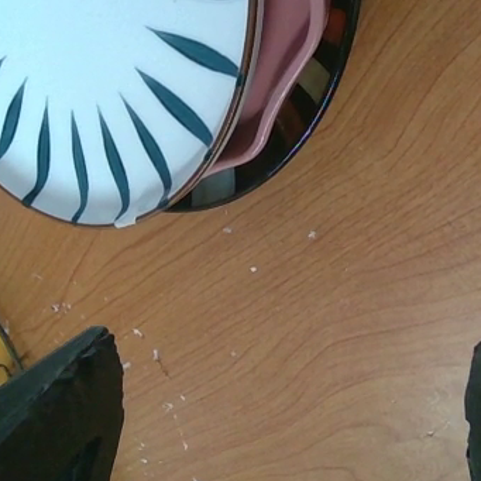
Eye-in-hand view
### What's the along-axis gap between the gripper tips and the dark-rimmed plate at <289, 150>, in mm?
115 millimetres

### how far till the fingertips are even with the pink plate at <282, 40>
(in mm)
107 millimetres

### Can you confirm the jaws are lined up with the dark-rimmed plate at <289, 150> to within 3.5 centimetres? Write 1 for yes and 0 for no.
1

